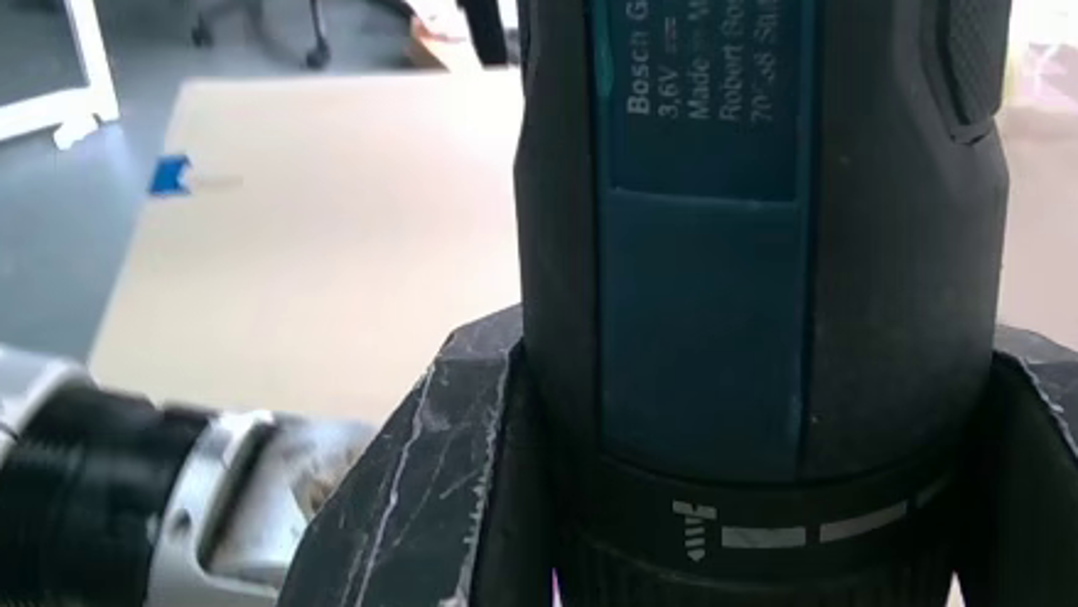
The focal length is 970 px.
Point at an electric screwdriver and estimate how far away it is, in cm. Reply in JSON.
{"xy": [764, 178], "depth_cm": 6.4}
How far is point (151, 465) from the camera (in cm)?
22.2
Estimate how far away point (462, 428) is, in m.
0.07
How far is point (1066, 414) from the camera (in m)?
0.07
